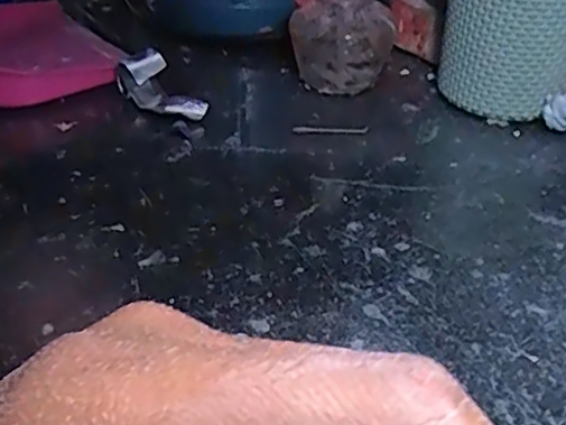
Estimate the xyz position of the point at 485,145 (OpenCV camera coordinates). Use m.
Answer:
(0.129, -0.043, 0.461)

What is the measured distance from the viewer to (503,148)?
1.507ft

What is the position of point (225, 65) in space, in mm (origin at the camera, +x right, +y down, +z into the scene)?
(-45, -114, 548)

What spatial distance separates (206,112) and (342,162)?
0.331 feet

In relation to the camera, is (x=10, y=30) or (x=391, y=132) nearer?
(x=391, y=132)

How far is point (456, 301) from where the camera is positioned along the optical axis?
33.9 centimetres

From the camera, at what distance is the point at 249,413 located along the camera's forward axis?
88mm

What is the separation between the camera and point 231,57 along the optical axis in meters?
0.560

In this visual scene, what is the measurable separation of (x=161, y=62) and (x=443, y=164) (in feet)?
0.677

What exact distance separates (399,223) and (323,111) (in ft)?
0.431

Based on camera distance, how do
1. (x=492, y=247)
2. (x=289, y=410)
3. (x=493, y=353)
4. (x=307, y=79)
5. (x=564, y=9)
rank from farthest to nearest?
(x=307, y=79)
(x=564, y=9)
(x=492, y=247)
(x=493, y=353)
(x=289, y=410)

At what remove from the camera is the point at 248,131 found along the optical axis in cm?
45.4

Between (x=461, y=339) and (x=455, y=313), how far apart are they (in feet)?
0.053

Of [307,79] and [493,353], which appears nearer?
[493,353]

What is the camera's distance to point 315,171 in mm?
427

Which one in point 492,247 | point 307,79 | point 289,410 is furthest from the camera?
point 307,79

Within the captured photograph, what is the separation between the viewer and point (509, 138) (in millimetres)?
470

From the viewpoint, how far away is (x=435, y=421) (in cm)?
8.5

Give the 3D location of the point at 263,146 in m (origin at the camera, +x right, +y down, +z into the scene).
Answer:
(-0.012, -0.041, 0.443)

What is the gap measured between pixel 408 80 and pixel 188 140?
18.4 centimetres

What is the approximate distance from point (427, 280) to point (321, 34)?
202 mm

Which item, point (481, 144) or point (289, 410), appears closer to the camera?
point (289, 410)

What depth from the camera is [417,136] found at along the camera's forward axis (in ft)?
1.537
